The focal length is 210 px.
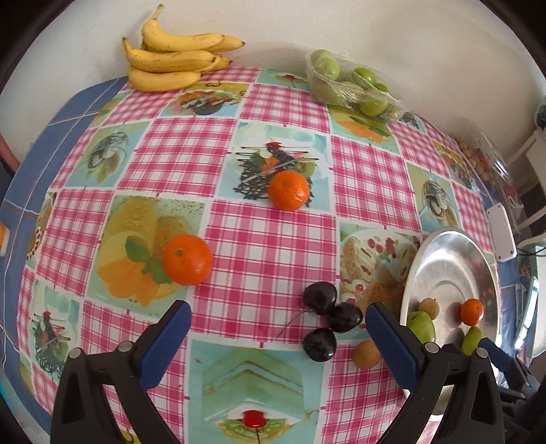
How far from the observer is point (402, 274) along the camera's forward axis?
7.62 inches

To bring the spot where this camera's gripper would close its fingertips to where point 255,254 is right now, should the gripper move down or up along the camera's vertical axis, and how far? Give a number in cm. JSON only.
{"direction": "up", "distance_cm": 2.2}

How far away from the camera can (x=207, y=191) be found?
196mm

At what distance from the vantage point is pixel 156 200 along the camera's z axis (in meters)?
0.18

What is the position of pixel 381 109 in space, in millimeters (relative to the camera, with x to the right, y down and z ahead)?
(170, -214, 261)

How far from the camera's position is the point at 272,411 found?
13.3cm

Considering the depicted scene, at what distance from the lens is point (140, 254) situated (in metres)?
0.17

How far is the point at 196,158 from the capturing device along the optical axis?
0.21 m

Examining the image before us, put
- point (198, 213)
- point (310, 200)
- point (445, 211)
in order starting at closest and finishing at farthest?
point (198, 213)
point (310, 200)
point (445, 211)

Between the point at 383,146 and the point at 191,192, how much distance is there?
0.27 metres

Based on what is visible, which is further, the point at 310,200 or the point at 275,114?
the point at 275,114

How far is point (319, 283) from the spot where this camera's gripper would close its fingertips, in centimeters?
4.6

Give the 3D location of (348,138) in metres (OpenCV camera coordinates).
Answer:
(0.099, -0.141, 0.252)

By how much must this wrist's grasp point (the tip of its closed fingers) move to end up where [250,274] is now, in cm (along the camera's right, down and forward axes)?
(-2.2, -0.6, 4.4)

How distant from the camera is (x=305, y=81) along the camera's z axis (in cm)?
30.7

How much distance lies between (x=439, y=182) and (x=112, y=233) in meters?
0.46

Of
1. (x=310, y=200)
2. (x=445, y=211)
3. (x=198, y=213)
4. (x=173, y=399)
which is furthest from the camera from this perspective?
(x=445, y=211)

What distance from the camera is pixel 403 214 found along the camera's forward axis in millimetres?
222

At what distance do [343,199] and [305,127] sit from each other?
0.372 feet

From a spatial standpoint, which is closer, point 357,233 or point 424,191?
point 357,233

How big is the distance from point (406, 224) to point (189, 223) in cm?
24.0

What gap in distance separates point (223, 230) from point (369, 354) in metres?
0.17

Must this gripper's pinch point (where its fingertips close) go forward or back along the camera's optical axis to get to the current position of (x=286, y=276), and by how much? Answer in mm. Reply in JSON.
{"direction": "forward", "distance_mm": 47}

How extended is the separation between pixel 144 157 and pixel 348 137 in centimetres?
26.7

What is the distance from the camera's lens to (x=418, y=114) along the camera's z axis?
13.28 inches

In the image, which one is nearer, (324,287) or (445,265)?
(324,287)

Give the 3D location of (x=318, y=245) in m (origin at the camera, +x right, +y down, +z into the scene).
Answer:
(0.039, 0.004, 0.192)
